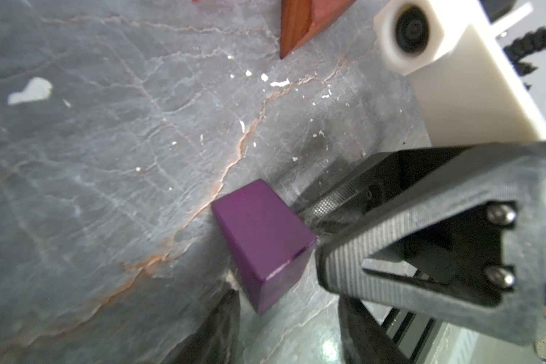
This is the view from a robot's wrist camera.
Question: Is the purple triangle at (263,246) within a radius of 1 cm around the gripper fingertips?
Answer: no

